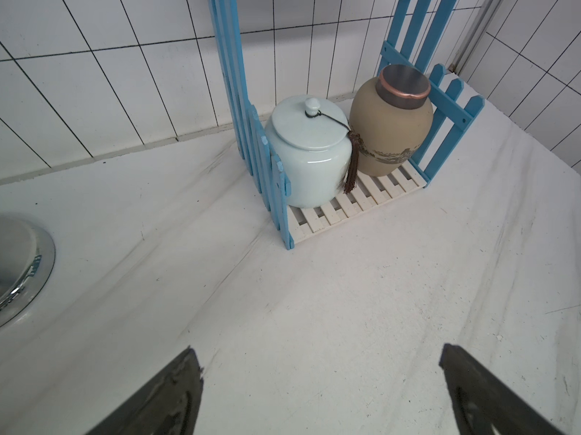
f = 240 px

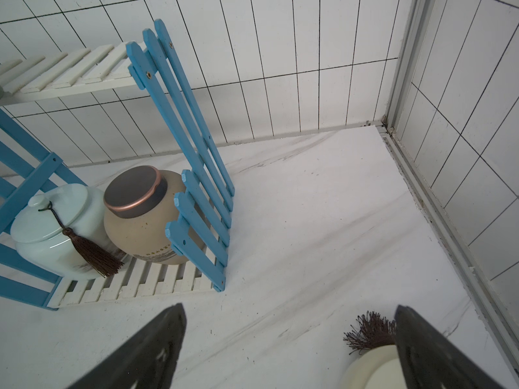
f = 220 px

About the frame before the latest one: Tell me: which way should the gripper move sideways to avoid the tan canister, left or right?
Left.
